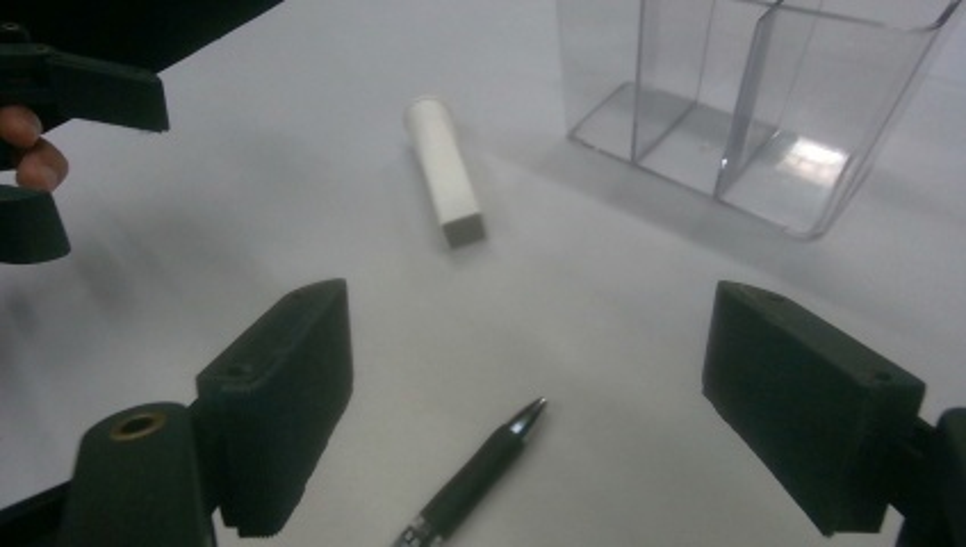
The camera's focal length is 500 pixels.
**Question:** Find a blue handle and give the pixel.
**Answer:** can't see any blue handle

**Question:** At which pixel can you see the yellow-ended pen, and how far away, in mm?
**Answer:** not in this picture

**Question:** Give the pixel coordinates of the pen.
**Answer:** (x=472, y=484)

